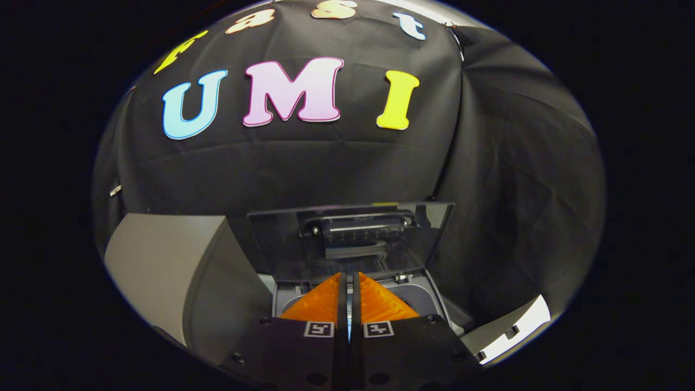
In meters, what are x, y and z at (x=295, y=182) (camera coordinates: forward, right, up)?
(0.658, -0.214, 0.090)

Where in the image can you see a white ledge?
[516,331]

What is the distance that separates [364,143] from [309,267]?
21.33 inches

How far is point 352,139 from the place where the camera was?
0.628 meters

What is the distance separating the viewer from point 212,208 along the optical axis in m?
0.598

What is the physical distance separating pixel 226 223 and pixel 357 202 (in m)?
0.609

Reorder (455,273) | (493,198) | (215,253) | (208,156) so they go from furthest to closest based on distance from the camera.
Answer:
(455,273) → (493,198) → (208,156) → (215,253)

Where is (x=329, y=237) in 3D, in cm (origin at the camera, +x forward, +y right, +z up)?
(27.4, -3.3, -6.2)

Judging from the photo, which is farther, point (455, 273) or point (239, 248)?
point (455, 273)

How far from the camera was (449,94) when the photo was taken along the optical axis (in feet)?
1.946

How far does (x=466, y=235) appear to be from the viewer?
0.747m

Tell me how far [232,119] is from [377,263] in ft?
2.236

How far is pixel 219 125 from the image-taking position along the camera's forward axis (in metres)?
0.444

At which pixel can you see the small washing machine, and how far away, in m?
[423, 296], 0.348 m

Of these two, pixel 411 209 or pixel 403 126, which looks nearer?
pixel 411 209

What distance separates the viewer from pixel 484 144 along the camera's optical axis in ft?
1.926

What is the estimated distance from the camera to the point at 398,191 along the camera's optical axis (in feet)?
2.677

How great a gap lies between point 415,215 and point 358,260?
143 millimetres

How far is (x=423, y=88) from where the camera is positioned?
1.840 ft
